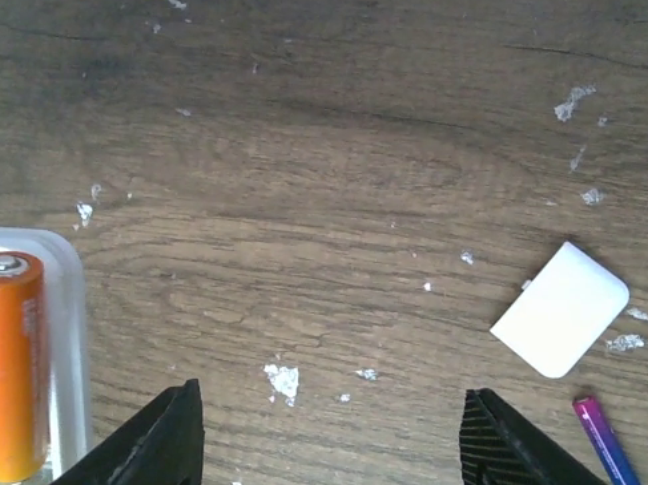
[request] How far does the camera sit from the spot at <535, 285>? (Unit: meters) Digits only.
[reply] 0.228
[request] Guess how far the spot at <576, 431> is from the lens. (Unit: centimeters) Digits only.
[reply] 22.8
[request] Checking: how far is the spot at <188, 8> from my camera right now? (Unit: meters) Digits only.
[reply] 0.313
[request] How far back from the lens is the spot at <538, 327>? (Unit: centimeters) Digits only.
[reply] 22.7
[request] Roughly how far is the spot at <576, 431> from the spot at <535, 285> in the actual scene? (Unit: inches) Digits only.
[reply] 2.7
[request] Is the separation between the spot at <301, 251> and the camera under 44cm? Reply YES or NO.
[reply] YES
